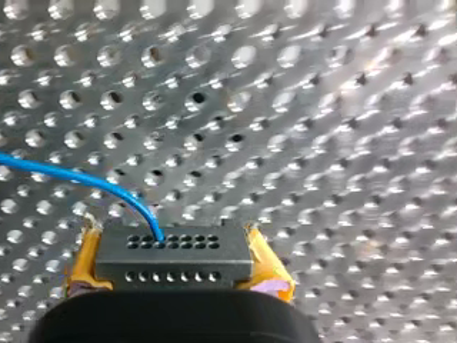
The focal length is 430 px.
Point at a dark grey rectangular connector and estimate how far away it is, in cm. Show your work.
Location: (200, 260)
Opposite edges: (97, 255), (249, 255)
Apparent size = 249 − 97 = 152 px
Real size ≈ 4.1 cm
Depth = focal length × real size / apparent size = 430 × 4.1 / 152 = 11.6 cm
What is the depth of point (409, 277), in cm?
23.5
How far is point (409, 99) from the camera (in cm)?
19.1
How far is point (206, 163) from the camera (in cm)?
21.4
